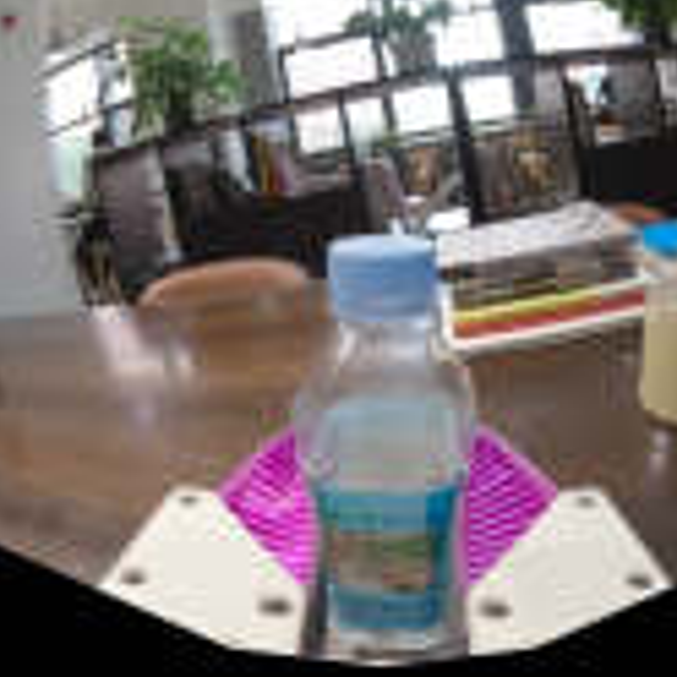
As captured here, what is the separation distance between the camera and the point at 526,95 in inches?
192.40

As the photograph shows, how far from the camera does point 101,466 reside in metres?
0.404

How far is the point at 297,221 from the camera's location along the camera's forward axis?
1644 millimetres

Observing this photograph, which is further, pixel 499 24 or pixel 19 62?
pixel 499 24

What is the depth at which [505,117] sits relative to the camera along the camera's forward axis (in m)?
4.915

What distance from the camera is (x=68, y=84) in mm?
5643

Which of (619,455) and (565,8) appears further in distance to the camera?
(565,8)

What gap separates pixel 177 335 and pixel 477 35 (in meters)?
5.781

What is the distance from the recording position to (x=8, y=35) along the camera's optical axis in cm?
208.6

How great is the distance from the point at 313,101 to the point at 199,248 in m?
0.704

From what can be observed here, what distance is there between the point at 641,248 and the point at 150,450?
0.622 m

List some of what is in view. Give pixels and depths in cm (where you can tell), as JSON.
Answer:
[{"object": "clear plastic water bottle", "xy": [390, 455]}, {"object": "brown wooden table", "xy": [101, 401], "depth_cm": 54.4}]

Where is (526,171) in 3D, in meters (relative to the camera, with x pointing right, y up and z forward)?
(0.655, 0.562, 1.496)

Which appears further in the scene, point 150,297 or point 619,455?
point 150,297

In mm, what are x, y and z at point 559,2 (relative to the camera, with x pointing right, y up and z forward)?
(2715, 4025, 4329)

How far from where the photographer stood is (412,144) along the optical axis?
5.182 m

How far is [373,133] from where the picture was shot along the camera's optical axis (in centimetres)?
548.3

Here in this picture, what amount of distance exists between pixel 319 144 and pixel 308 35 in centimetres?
148.1
